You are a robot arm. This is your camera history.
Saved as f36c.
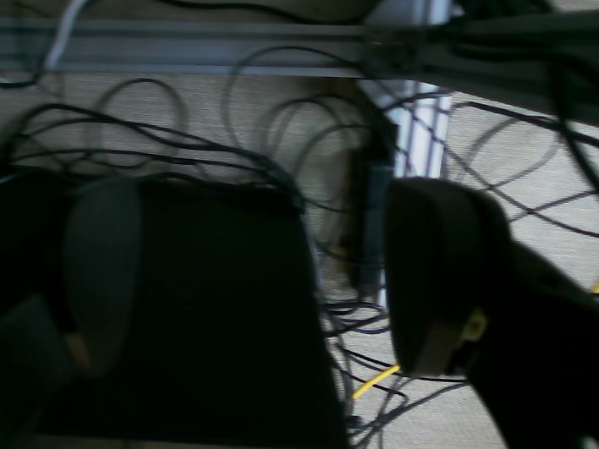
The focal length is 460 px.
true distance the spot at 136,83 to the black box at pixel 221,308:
40.1 centimetres
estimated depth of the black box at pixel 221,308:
35.5 centimetres
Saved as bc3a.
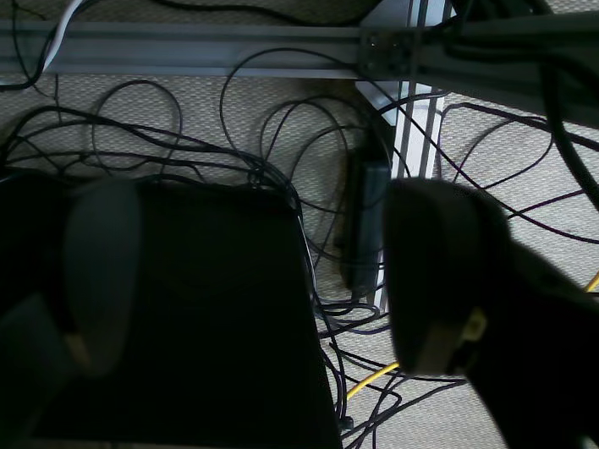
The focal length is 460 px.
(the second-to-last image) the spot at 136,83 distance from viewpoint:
61.7 centimetres
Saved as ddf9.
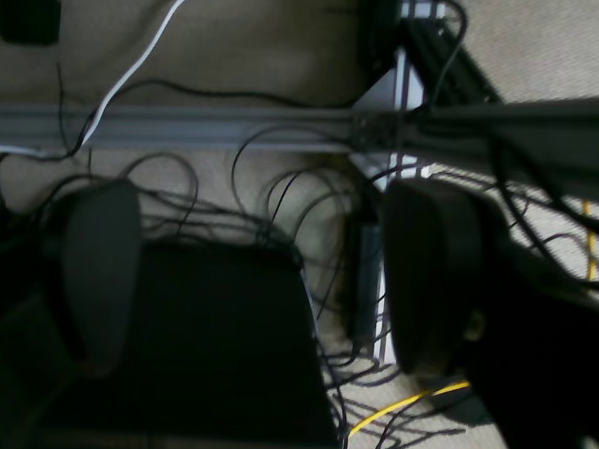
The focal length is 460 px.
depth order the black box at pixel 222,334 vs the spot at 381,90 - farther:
the spot at 381,90
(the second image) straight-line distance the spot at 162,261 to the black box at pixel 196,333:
12.3 centimetres
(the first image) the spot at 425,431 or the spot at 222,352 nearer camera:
the spot at 222,352
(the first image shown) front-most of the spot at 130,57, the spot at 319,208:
the spot at 130,57
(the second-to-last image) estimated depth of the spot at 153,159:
64.9 centimetres
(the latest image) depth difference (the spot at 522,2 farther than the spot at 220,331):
25.9 centimetres
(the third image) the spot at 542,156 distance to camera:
30.6 centimetres
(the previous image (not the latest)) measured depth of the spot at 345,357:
78.7 centimetres
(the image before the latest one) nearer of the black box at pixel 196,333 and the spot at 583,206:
the black box at pixel 196,333
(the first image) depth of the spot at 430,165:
65.3 centimetres
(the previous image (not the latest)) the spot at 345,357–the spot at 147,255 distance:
46.4 centimetres
